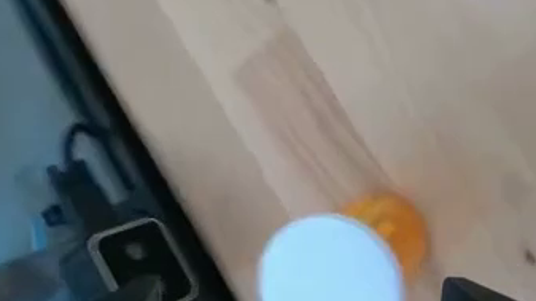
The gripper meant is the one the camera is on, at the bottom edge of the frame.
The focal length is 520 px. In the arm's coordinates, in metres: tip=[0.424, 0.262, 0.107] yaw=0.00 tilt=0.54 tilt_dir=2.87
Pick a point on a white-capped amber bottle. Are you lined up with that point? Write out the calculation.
White-capped amber bottle: at (333, 281)
Going straight down, the gripper lands at: (383, 240)
Offset right in the image ~ -0.014 m
Offset up in the image ~ -0.014 m
Image right, in the arm's axes = (cos(yaw), sin(yaw)) = (cos(0.00), sin(0.00)) = (1.000, 0.000)
Image up, in the arm's axes = (-sin(yaw), cos(yaw)) = (0.000, 1.000)
Move = offset right * image right + offset up * image up = -0.014 * (1.000, 0.000) + (-0.014) * (0.000, 1.000) = (-0.014, -0.014) m
Goal = tip + move = (0.424, 0.262) + (-0.014, -0.014) = (0.410, 0.248) m
Length of the move = sqrt((-0.014)**2 + (-0.014)**2) = 0.01980 m
Lined up (within 0.02 m)? 0.01980 < 0.02, so yes
